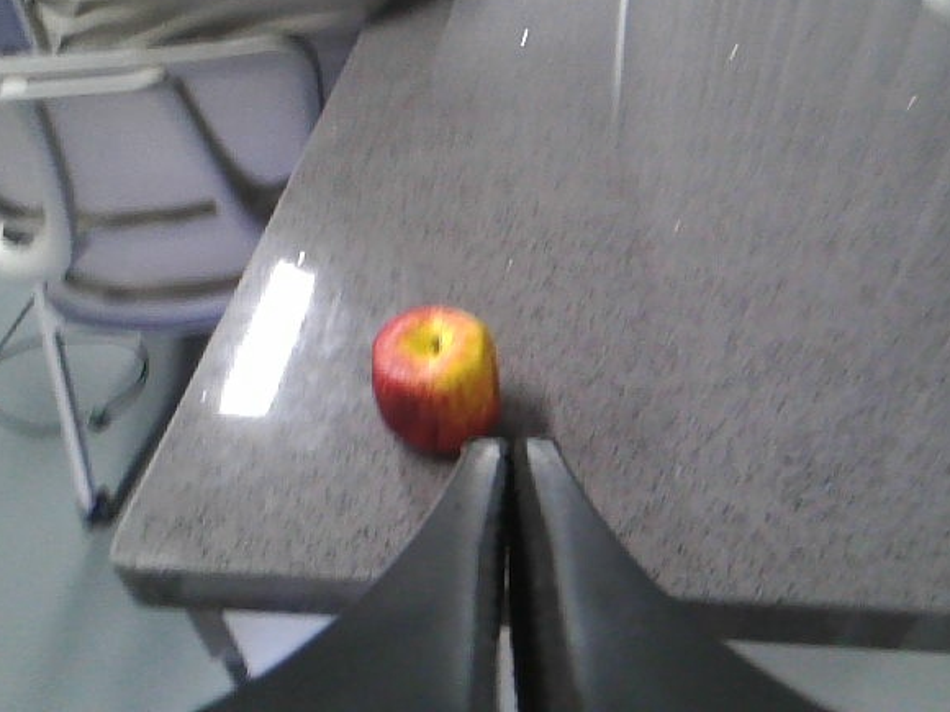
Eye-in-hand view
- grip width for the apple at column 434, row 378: 6.5 cm
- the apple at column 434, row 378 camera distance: 40.6 cm
